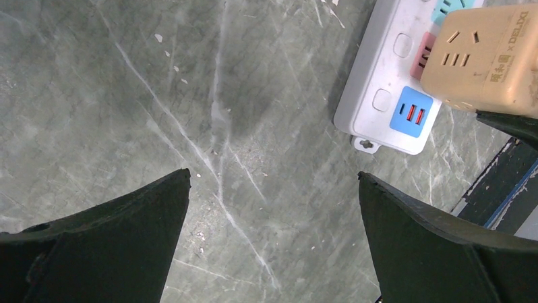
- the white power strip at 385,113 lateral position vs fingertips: right by 3 in
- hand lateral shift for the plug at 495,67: right by 5 in
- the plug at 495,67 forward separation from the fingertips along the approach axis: 2 in
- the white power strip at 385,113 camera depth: 9 in
